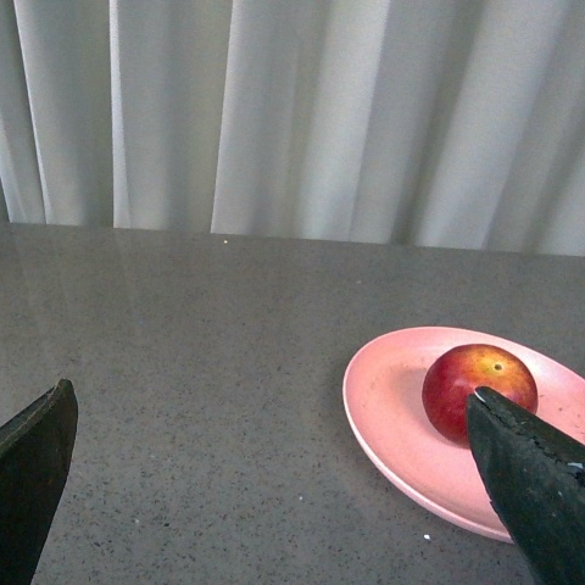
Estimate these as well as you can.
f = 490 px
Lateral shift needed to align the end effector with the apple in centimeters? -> 17.5 to the right
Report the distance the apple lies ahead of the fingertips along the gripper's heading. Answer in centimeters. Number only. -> 21.3
